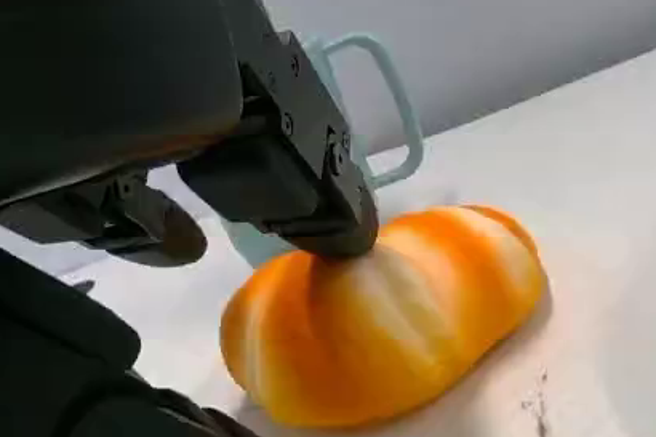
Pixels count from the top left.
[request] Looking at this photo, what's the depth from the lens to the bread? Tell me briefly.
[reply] Roughly 6.7 inches from the viewpoint.
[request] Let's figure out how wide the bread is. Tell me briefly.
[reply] 1.7 inches, roughly.
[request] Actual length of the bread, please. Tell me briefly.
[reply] It's about 3.9 inches long.
